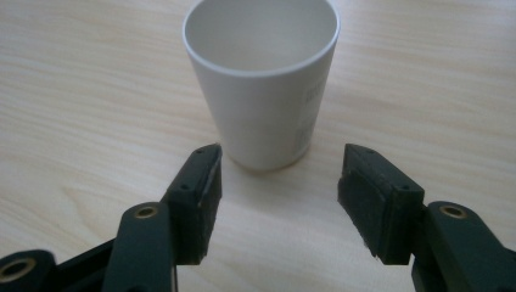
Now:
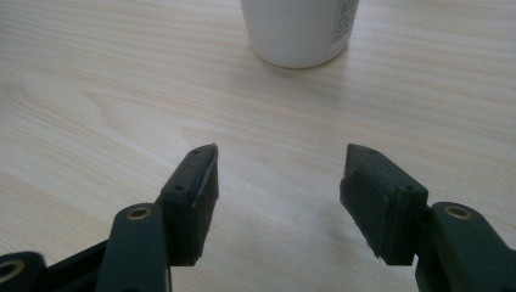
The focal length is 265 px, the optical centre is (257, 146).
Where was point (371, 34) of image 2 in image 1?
[331, 134]
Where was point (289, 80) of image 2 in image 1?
[258, 181]
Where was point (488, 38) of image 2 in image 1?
[426, 142]
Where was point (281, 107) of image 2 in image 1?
[251, 209]
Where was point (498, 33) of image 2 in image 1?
[433, 138]
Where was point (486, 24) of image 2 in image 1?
[424, 129]
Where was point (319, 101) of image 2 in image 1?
[285, 203]
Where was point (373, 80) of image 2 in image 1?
[332, 183]
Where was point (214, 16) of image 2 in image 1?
[189, 107]
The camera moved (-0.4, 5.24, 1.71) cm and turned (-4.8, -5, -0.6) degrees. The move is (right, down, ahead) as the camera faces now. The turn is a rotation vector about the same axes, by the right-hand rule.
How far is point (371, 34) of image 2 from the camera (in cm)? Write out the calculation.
In image 1: (331, 134)
Lens distortion: small
Corrected for the turn = (331, 134) rotated by (4.8, 5, 0.6) degrees = (358, 112)
Disparity in y = 112 - 34 = 78 px
Pixels from centre = 112 - 146 = -34 px
Depth = (focal length * move down - pixels from centre * move ahead) / disparity = (265 * 5.24 - (-34) * 1.71) / 78 = (1388.6 - (-58.14)) / 78 = 1446.74 / 78 = 18.5 cm
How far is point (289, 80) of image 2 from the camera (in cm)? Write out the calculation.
In image 1: (258, 181)
Lens distortion: small
Corrected for the turn = (258, 181) rotated by (4.8, 5, 0.6) degrees = (281, 159)
Disparity in y = 159 - 80 = 79 px
Pixels from centre = 159 - 146 = 13 px
Depth = (focal length * move down - pixels from centre * move ahead) / disparity = (265 * 5.24 - 13 * 1.71) / 79 = (1388.6 - 22.23) / 79 = 1366.37 / 79 = 17.3 cm
